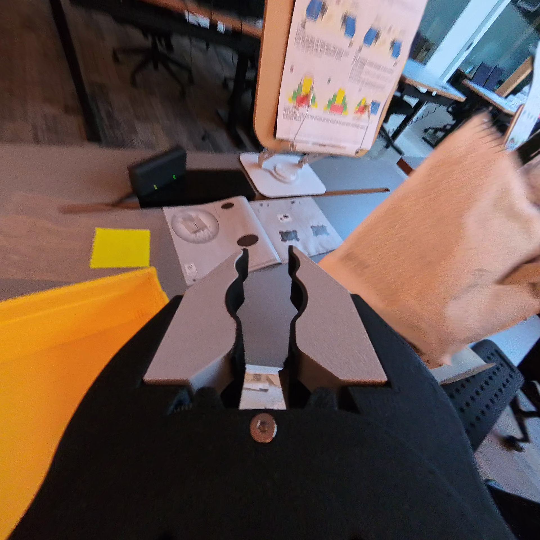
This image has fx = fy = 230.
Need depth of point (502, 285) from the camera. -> The depth of point (502, 285) is 0.25 m.
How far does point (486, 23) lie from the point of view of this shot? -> The depth of point (486, 23) is 4.34 m.
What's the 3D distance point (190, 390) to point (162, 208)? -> A straight line from point (190, 390) to point (162, 208) would be 0.45 m long.
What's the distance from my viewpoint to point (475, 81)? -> The distance from the camera to point (475, 81) is 3.69 m.
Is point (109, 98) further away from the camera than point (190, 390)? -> Yes.
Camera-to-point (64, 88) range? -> In this image, the depth of point (64, 88) is roughly 1.61 m.
